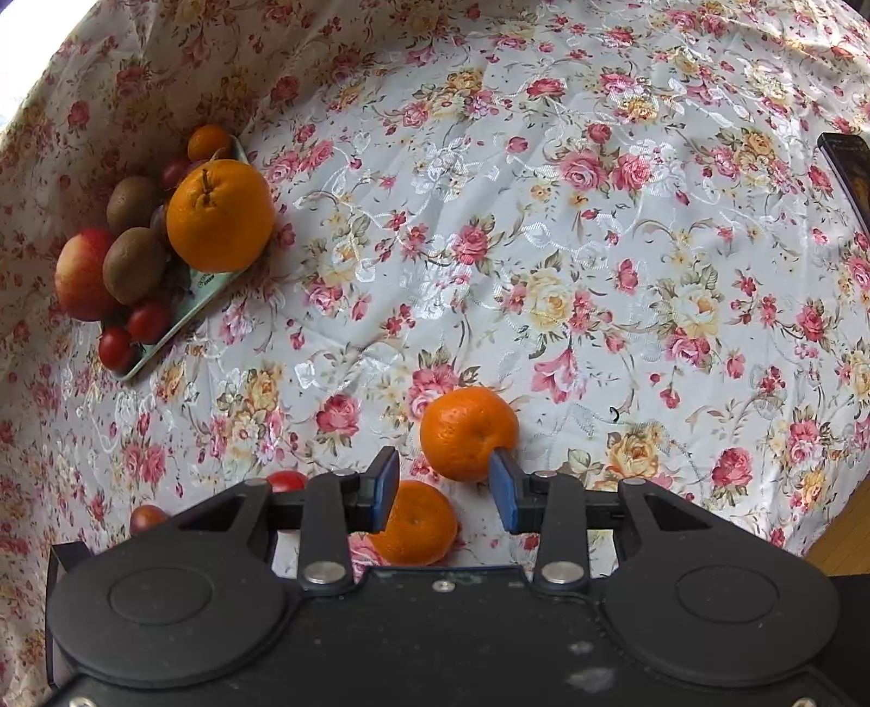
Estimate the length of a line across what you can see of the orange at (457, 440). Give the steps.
Actual span ≈ 4.2 cm
Endpoints: (432, 468), (498, 396)
Span in pixels = √((498 - 432)² + (468 - 396)²) = 98 px
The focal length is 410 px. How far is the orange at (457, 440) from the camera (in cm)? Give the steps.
Depth = focal length × actual span / span in pixels = 410 × 4.2 / 98 = 17.6 cm
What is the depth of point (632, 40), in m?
0.224
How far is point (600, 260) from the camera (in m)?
0.198
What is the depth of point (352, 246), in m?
0.225
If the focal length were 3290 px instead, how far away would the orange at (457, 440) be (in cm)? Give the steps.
Depth = focal length × actual span / span in pixels = 3290 × 4.2 / 98 = 141.0 cm
